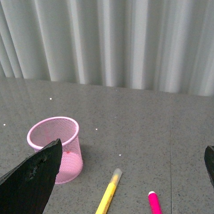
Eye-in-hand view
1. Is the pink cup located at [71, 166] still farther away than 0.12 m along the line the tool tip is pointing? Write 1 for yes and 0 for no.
1
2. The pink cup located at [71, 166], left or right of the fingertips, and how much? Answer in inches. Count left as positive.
+3.8
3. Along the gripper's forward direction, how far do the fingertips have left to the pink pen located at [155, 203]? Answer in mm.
98
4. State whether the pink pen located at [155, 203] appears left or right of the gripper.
right
